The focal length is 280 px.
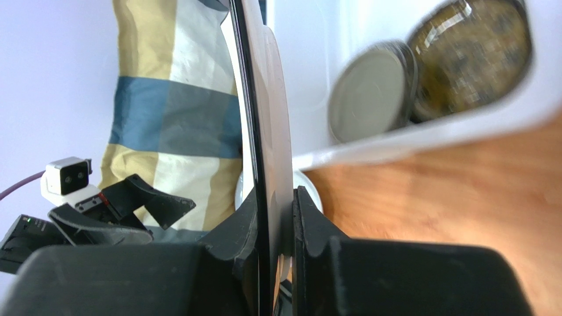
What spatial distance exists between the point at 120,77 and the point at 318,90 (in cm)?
44.3

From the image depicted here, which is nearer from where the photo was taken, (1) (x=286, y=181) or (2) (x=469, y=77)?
(1) (x=286, y=181)

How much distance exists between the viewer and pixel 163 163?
634mm

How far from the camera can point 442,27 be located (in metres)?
0.340

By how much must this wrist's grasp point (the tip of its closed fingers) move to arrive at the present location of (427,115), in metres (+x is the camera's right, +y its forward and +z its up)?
(0.180, 0.187, 0.067)

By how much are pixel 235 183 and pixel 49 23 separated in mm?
541

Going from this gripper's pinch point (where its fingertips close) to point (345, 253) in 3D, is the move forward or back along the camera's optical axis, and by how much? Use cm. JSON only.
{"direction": "back", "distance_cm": 11.5}

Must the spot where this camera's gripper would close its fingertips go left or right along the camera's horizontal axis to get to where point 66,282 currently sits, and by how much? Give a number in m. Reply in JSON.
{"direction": "left", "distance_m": 0.023}

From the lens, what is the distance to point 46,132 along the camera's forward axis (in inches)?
25.19

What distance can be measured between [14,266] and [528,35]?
2.066ft

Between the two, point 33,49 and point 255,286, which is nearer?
point 255,286

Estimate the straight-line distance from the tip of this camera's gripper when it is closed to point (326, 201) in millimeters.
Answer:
373

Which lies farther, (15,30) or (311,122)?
(15,30)

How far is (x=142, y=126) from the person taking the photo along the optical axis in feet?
2.019

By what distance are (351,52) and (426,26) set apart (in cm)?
14.4

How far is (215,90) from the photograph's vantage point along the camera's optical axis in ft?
2.097

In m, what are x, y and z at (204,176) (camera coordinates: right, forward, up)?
(-0.172, 0.670, -0.046)

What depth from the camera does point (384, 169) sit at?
16.36 inches

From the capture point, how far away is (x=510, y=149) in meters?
0.293

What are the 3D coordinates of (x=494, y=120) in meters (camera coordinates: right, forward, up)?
(0.181, 0.234, 0.031)

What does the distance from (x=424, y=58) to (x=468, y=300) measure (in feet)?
1.265

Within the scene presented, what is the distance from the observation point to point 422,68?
0.349m

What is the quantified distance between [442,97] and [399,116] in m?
0.050

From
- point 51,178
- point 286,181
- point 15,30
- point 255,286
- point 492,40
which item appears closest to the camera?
point 255,286

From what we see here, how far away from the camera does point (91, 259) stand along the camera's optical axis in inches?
1.31

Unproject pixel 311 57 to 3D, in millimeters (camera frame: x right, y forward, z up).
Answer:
(56, 466, 164)

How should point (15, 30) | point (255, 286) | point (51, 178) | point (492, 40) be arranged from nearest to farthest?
1. point (255, 286)
2. point (492, 40)
3. point (51, 178)
4. point (15, 30)
